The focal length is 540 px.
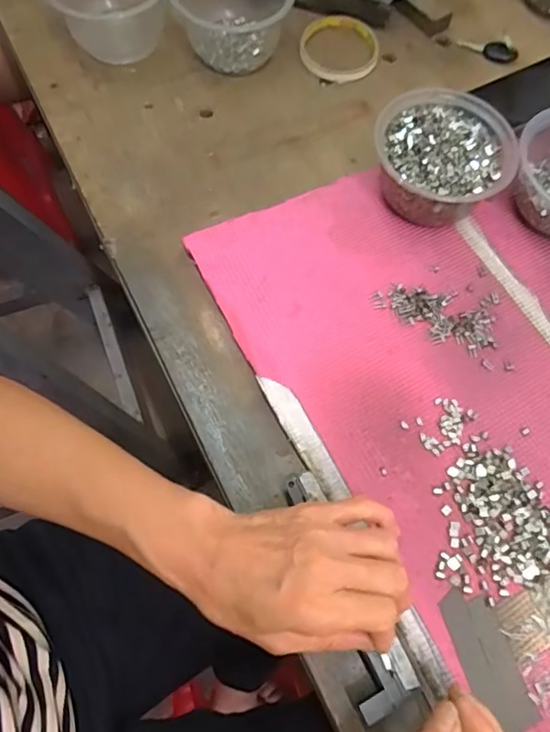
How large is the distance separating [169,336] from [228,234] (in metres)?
0.10

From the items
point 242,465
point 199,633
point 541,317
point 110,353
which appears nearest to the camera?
point 242,465

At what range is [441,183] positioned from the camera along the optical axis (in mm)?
425

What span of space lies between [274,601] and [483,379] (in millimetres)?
241

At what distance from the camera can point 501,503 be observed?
1.209 feet

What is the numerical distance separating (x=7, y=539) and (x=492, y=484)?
43.1cm

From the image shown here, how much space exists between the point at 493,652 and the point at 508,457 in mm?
131

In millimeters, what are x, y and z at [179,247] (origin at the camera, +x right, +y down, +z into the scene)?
(-81, -100, 467)

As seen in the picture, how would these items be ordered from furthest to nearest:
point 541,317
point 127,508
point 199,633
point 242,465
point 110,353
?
point 110,353, point 199,633, point 541,317, point 242,465, point 127,508

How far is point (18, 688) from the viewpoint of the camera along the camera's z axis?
15.53 inches

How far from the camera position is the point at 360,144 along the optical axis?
1.719 ft

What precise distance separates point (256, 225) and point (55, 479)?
0.26 metres

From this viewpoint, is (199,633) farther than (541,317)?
Yes

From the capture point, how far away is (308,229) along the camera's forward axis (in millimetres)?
467

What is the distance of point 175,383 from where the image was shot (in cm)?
42.5

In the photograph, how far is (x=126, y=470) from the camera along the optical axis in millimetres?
338

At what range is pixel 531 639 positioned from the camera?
0.34 meters

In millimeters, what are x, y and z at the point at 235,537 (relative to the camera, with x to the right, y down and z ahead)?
(-23, 99, 309)

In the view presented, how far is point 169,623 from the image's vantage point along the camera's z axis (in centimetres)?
52.7

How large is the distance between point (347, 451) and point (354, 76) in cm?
39.3

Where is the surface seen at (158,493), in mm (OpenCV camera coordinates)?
(-70, 78, 329)

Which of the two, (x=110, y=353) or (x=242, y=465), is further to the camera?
(x=110, y=353)

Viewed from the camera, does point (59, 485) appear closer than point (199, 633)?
Yes
